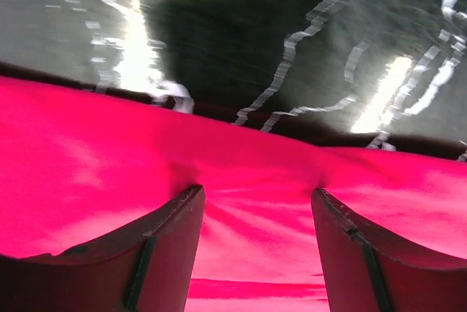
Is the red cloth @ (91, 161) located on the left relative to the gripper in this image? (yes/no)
yes
